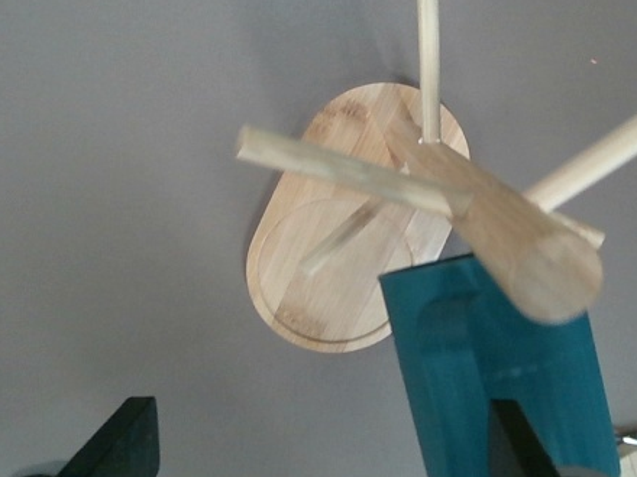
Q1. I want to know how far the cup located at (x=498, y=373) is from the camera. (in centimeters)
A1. approx. 19.2 centimeters

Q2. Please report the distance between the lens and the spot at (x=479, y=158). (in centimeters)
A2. approx. 42.1 centimeters

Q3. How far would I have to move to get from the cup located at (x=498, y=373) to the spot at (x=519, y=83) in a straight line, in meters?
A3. approx. 0.281 meters

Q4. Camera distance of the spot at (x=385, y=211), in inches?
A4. approx. 16.7 inches

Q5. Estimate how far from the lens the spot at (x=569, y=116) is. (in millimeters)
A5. approx. 411 millimeters

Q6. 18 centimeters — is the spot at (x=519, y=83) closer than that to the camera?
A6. no

